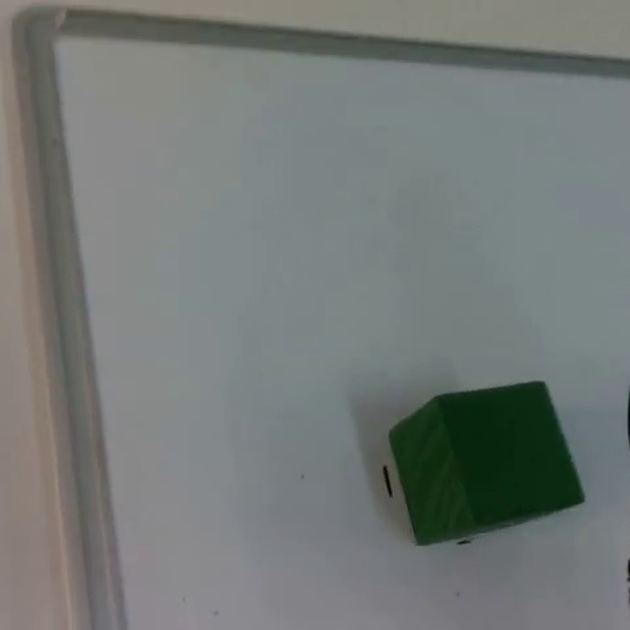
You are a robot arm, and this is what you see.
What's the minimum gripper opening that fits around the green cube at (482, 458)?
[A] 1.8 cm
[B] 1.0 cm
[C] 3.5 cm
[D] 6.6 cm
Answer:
[D] 6.6 cm
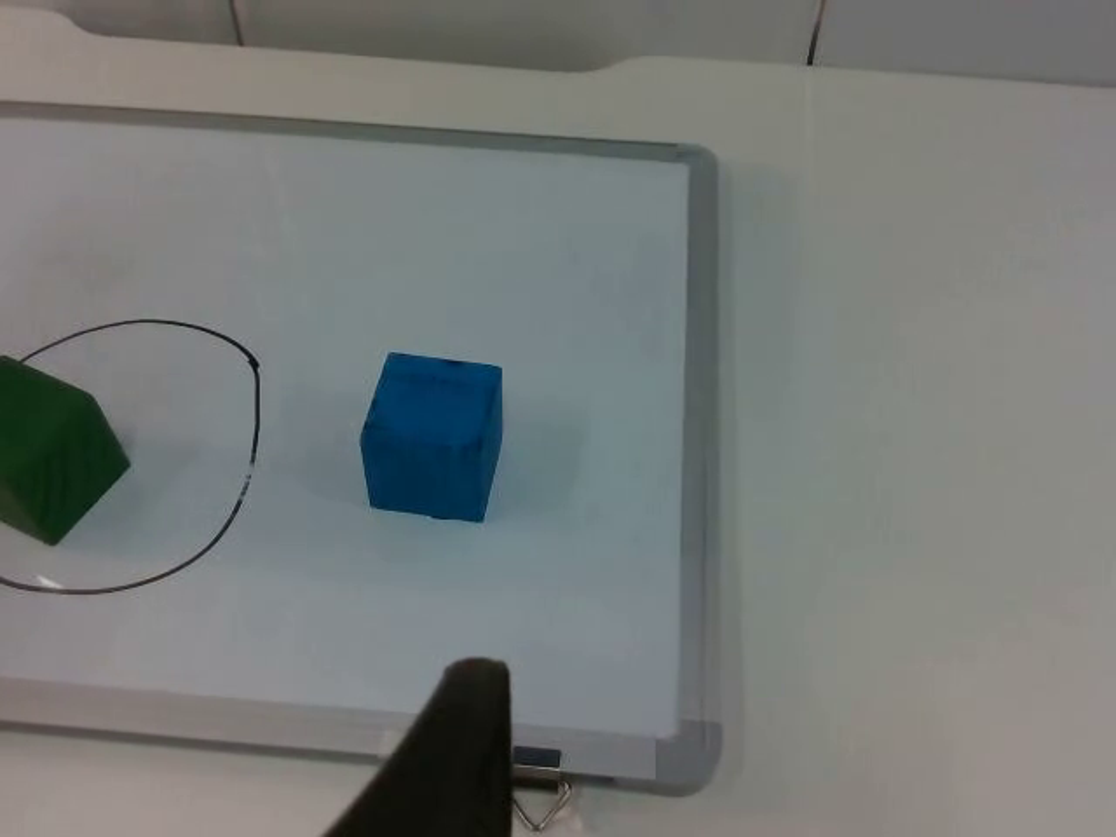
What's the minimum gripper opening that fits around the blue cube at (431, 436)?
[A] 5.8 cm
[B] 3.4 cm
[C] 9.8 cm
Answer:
[A] 5.8 cm
